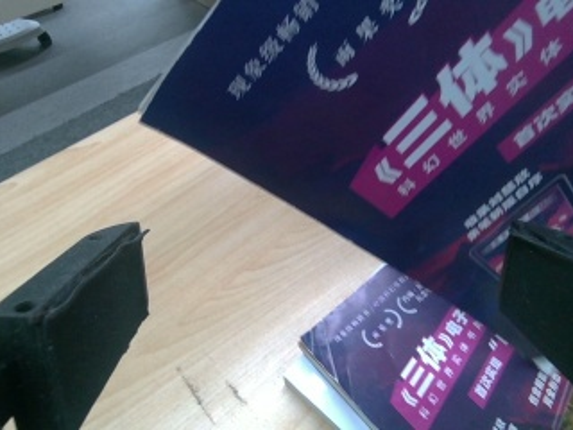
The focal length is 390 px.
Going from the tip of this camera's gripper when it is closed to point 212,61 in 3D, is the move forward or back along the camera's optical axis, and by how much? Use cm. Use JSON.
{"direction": "back", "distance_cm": 2.9}

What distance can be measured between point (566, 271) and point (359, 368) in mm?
181

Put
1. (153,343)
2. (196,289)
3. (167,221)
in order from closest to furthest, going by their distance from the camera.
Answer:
(153,343), (196,289), (167,221)

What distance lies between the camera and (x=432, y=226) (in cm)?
13.4

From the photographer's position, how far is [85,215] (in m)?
0.336

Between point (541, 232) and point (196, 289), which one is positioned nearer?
point (541, 232)

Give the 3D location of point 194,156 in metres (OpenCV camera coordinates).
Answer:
(-0.090, -0.057, 0.377)

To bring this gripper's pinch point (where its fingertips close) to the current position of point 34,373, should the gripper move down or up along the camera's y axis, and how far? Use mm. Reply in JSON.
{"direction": "down", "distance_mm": 17}

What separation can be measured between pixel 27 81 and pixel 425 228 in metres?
1.791

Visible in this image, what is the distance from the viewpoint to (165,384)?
0.825ft

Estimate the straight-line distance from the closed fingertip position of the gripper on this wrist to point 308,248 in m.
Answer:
0.199

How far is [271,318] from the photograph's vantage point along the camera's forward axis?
27.7cm

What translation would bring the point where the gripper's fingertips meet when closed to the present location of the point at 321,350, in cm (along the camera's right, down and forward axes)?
(1.3, 7.3, 11.8)

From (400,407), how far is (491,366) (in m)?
0.063

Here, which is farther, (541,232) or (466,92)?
(466,92)

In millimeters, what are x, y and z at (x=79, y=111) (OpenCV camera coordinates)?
(-734, -366, 1361)

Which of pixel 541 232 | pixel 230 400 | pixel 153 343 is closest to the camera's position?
pixel 541 232

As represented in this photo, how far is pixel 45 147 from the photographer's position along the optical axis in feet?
4.103

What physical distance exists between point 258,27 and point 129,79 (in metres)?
1.580

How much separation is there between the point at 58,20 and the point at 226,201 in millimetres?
1949

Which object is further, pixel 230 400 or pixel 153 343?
pixel 153 343

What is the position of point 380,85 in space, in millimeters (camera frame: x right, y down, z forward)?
(24, -33, 99)

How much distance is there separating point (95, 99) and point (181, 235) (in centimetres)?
131.5

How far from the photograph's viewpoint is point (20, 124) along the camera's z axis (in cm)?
133.1

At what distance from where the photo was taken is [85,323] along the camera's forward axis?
0.068 metres

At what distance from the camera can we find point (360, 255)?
30.6 cm

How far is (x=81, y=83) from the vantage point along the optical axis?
57.74 inches
